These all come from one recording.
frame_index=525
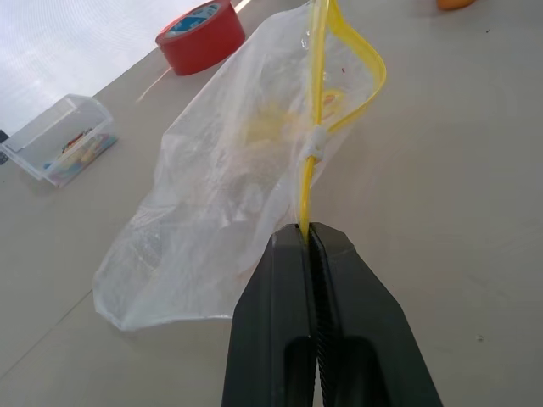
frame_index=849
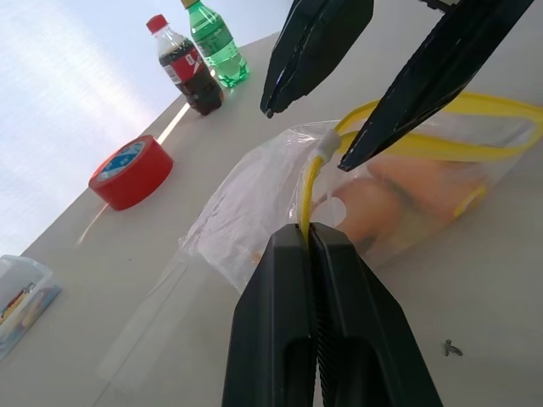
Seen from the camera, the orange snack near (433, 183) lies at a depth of 7.8 inches.
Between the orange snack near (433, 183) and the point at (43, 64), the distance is 32.3 inches.
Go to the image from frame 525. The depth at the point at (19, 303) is 9.7 inches.
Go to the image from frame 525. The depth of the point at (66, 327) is 8.2 inches.
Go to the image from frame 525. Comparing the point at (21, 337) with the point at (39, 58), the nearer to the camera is the point at (21, 337).
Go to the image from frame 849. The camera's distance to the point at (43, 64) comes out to 27.7 inches.
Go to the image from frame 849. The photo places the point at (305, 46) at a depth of 4.5 inches.
